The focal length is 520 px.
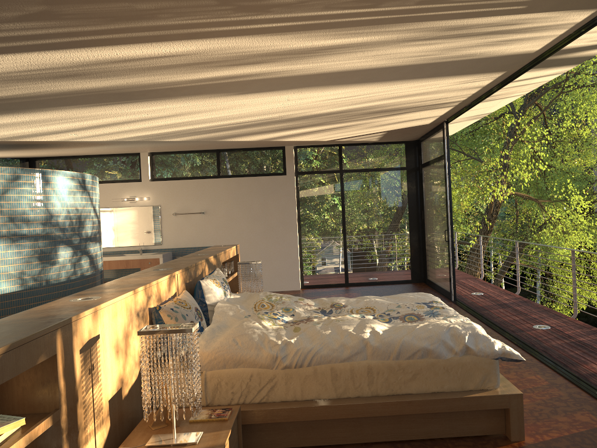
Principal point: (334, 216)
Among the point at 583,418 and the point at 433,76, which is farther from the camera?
the point at 433,76

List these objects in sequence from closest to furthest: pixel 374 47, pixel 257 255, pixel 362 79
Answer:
pixel 374 47, pixel 362 79, pixel 257 255

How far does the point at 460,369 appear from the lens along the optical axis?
2.97 metres

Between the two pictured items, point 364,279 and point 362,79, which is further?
point 364,279

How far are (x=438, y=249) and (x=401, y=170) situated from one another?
5.95 feet

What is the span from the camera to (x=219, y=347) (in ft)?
9.82

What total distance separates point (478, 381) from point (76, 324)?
2137 mm

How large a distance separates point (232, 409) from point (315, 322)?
2.79ft

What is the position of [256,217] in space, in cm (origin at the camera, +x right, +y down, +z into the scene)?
(-134, 3, 881)

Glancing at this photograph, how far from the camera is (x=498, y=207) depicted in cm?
1227

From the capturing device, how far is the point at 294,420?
2857 mm

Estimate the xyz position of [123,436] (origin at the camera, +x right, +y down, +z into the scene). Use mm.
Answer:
(-1032, 1074, 2514)

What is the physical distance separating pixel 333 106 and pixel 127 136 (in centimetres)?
167

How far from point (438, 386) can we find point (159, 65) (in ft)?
7.49

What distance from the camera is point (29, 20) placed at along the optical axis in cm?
175

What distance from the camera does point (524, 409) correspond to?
3333 mm

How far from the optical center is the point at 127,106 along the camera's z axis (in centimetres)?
306

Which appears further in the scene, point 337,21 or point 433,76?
point 433,76

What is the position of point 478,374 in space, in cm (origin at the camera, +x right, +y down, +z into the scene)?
(83, 91, 297)

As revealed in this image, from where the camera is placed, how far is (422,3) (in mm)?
2369

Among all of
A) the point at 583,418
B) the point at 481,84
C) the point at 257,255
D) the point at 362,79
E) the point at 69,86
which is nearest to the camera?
the point at 69,86

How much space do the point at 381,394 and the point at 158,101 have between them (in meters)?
2.17

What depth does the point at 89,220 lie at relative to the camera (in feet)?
13.4
